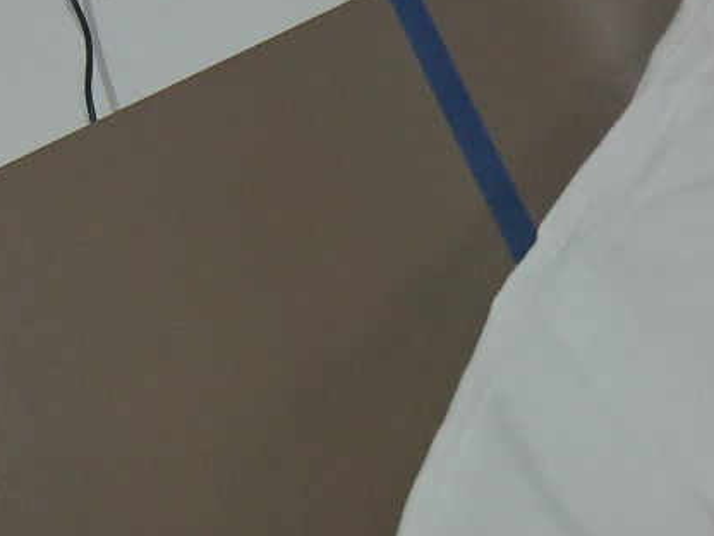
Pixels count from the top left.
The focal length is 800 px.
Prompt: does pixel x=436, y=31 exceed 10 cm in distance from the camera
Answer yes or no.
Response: Yes

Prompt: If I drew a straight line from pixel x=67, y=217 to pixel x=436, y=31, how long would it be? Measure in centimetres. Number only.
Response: 15.0

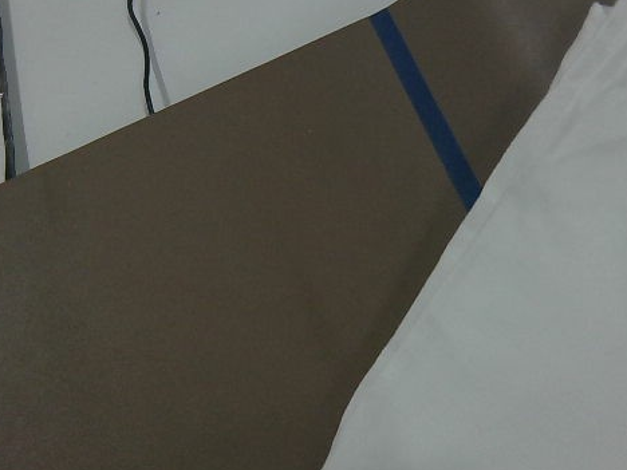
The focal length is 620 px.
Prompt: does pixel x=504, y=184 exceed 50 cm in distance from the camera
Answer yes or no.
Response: No

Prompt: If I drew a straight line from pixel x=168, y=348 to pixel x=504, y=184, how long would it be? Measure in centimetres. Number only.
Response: 16.8

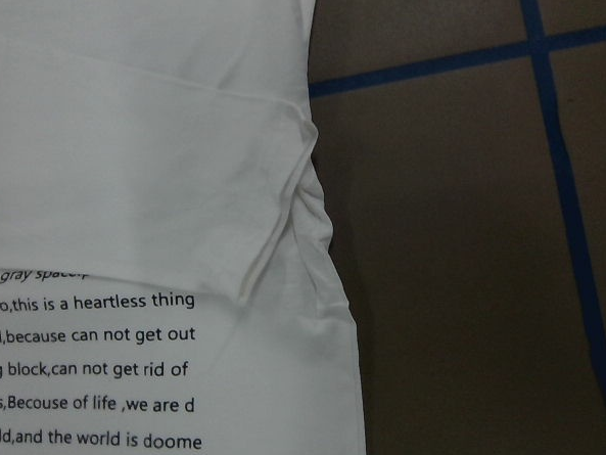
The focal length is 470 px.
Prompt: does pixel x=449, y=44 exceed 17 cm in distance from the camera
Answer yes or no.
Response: Yes

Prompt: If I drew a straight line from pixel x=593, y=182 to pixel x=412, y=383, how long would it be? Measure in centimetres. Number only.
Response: 15.6

